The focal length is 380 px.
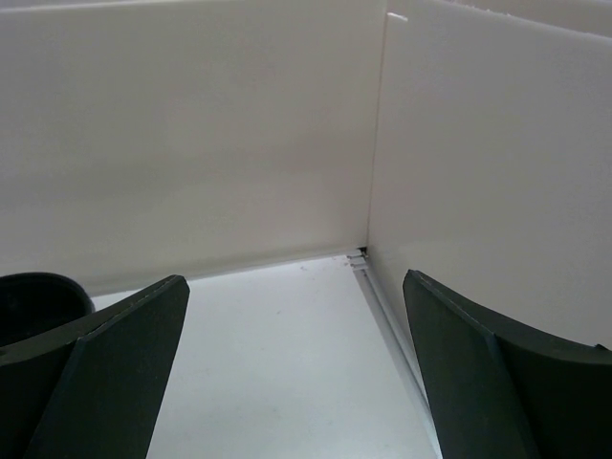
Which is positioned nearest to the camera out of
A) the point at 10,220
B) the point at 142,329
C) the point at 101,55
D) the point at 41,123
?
the point at 142,329

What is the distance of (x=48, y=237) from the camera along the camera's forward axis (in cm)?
74.8

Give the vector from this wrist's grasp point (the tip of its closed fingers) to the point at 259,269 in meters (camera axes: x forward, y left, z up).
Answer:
(0.730, 0.107, -0.066)

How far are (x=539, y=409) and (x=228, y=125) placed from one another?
27.18 inches

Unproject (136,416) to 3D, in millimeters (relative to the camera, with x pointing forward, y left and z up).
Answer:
(105, 48, -52)

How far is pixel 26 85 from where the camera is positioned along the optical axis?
58.3cm

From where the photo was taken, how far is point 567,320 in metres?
0.380

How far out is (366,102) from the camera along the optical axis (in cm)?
72.0

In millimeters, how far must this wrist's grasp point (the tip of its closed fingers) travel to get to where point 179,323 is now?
46

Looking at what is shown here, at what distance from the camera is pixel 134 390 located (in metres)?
0.104

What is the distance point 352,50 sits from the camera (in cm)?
65.6

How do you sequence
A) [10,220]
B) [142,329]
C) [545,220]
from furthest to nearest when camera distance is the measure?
[10,220] → [545,220] → [142,329]

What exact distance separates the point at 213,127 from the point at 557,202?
0.547 meters

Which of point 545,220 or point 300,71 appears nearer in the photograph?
point 545,220

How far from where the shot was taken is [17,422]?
0.209 ft

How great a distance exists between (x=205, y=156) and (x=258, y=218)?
0.182 metres

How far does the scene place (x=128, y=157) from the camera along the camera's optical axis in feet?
2.249

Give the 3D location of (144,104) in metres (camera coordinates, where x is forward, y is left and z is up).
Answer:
(0.637, 0.277, 0.217)

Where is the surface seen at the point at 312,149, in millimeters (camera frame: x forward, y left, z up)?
(754, -9, 165)

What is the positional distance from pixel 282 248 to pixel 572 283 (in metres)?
0.616

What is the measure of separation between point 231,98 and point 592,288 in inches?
22.92

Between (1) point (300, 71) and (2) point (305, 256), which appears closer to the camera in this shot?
(1) point (300, 71)

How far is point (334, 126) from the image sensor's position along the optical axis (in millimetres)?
734

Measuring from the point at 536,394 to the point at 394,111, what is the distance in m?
0.664

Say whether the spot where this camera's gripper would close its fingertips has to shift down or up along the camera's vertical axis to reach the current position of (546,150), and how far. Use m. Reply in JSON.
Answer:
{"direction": "up", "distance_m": 0.101}

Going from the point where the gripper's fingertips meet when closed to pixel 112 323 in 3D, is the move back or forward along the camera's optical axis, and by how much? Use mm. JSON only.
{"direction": "back", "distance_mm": 55}

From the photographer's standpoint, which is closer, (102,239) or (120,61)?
(120,61)
